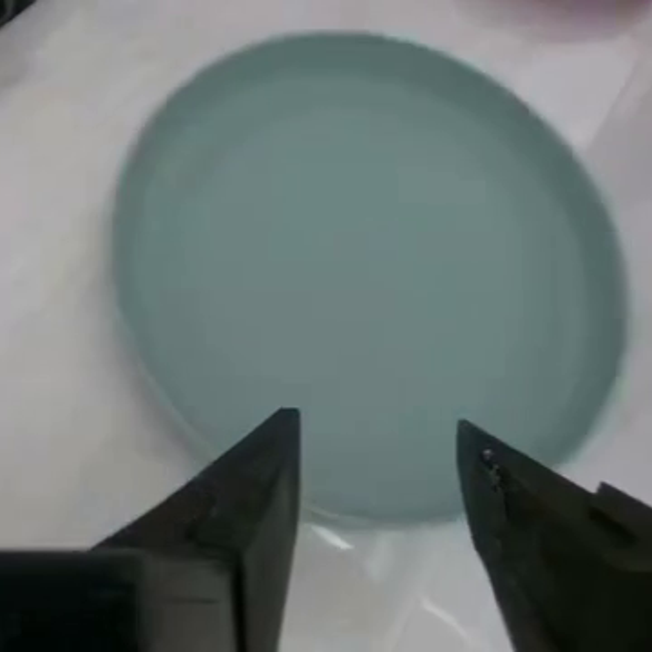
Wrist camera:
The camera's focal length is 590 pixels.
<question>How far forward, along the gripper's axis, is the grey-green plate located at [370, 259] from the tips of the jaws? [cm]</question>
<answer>12 centimeters.</answer>
